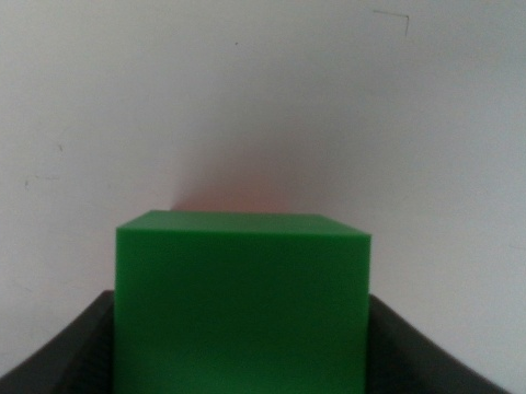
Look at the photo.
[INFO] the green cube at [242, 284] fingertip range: 1.9cm
